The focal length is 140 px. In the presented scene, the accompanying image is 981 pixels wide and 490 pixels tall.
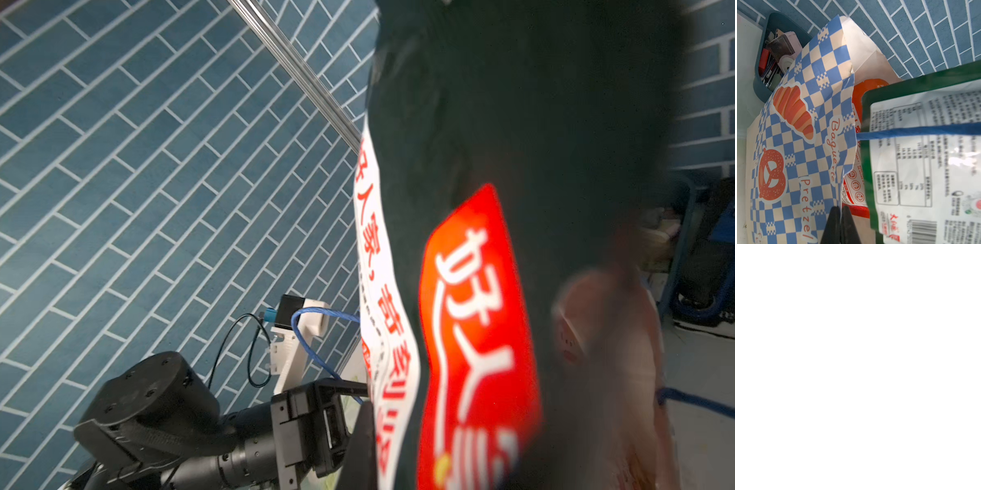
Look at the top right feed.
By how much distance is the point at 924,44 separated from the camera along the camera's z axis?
541 mm

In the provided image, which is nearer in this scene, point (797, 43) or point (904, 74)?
point (797, 43)

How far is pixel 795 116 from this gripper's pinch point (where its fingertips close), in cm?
9.4

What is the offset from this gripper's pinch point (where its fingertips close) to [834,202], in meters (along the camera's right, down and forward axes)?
(-0.005, -0.002, 0.002)

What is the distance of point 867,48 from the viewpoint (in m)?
0.15

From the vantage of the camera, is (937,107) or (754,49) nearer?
(937,107)

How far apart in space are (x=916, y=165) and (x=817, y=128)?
3.31 inches

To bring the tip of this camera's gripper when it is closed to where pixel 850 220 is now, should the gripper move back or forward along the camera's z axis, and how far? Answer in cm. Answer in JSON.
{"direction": "back", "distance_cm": 1.9}

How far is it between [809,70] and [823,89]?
0.02 m

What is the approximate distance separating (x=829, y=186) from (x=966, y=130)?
91mm

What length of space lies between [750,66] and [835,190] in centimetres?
36.7

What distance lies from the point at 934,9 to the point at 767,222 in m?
0.60

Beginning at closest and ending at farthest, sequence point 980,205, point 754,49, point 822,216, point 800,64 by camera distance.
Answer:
1. point 980,205
2. point 822,216
3. point 800,64
4. point 754,49

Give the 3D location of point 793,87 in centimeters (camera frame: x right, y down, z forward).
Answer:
(-7.1, -3.4, 13.9)

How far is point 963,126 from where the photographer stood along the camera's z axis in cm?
7.8

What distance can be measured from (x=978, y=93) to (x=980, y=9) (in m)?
0.56

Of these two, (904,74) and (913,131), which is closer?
(913,131)

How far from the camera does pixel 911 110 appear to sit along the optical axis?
0.09 meters

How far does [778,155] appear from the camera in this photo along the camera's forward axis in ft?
0.47

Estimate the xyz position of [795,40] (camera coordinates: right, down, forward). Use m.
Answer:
(-0.155, -0.183, 0.321)

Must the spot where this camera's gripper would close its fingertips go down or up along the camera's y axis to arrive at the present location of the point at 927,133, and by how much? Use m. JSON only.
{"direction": "up", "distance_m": 0.050}

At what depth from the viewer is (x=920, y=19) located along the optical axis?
46.2cm

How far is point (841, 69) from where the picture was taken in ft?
0.39

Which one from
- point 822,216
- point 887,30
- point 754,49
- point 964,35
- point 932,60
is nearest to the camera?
point 822,216

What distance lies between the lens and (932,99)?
88mm

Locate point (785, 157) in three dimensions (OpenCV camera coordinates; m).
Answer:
(-0.081, 0.037, 0.138)

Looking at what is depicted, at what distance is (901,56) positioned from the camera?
1.879 ft
